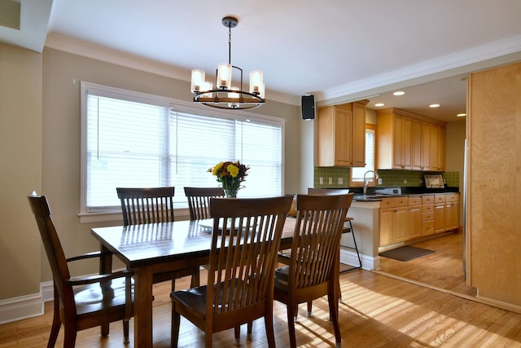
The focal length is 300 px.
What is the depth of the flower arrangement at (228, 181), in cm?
217.8
